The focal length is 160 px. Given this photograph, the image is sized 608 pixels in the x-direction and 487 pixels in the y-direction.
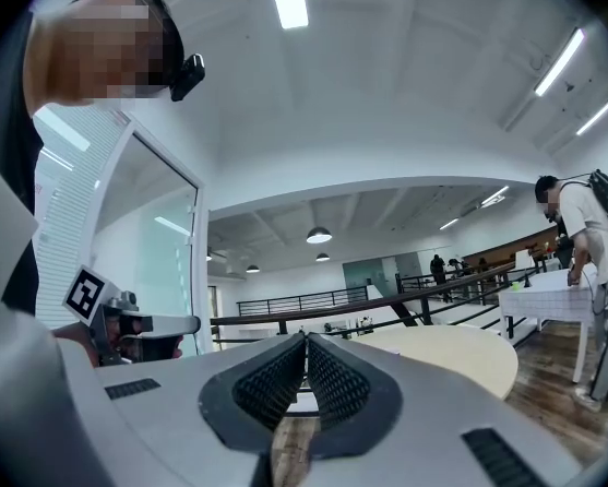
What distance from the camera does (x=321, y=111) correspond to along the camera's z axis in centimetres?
188.7

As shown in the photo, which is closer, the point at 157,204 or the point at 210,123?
the point at 157,204

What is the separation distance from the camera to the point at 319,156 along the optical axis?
1685mm

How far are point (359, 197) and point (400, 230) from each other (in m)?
3.354

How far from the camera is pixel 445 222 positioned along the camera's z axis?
5784mm

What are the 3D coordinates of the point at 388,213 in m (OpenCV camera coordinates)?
(3.056, -1.110, 5.575)

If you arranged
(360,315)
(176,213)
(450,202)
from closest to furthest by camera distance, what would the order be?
1. (176,213)
2. (450,202)
3. (360,315)

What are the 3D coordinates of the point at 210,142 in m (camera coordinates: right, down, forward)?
(-1.152, -1.241, 1.704)

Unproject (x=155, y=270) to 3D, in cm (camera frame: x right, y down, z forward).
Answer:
(-112.8, 19.5, 100.4)

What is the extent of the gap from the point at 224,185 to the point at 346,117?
1.757 meters

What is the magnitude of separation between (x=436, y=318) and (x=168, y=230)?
666.4 cm

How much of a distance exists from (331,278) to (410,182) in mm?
5386

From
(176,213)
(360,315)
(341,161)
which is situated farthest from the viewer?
(360,315)

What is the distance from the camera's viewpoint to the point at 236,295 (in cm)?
668.6

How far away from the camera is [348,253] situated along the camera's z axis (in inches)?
259.57

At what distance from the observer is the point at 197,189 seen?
5.054 ft

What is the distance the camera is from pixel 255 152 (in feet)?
5.967

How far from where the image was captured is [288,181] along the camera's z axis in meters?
1.638

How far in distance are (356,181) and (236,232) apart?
14.697ft

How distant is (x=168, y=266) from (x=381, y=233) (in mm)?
7092

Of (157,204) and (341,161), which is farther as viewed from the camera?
(341,161)

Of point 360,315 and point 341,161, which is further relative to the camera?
point 360,315

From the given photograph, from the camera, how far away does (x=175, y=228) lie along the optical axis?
124.7cm
